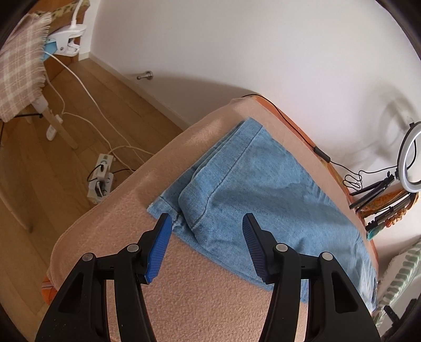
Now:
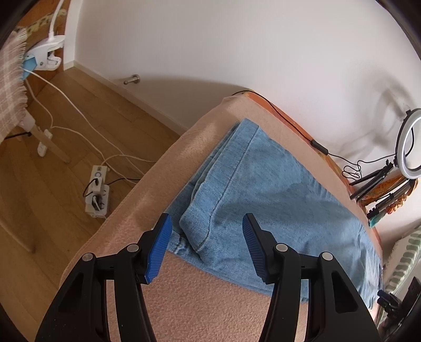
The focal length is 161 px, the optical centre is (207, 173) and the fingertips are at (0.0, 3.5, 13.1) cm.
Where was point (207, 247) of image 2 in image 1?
[202, 225]
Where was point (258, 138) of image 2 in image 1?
[261, 136]
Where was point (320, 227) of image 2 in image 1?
[316, 226]
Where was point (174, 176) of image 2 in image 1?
[178, 160]
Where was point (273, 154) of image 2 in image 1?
[274, 153]
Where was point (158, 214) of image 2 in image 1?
[159, 193]
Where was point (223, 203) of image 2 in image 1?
[221, 189]
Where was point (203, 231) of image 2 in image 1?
[200, 208]
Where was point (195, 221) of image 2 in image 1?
[193, 198]
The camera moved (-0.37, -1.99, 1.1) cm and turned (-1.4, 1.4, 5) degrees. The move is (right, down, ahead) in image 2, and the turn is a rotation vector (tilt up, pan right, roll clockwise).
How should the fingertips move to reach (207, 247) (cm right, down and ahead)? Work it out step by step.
In image 1: (202, 225)
Lens distortion: too large to triangulate
Estimated depth ≈ 13.6 cm
Right of the camera ≈ 0.0 cm
Down from the camera ≈ 6.8 cm
Offset = (right, down, depth) - fingertips = (0.0, 6.8, 13.6) - (0.0, 3.5, 13.1) = (0.0, 3.3, 0.5) cm
Between the fingers? no
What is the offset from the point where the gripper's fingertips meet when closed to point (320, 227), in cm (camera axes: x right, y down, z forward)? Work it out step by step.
In image 1: (316, 226)
Lens distortion: too large to triangulate
Estimated depth ≈ 19.9 cm
Right of the camera ≈ 17.9 cm
Down from the camera ≈ 8.6 cm
Offset = (right, down, depth) - fingertips = (17.9, 8.6, 19.9) - (0.0, 3.5, 13.1) = (17.9, 5.1, 6.8) cm
Between the fingers? no
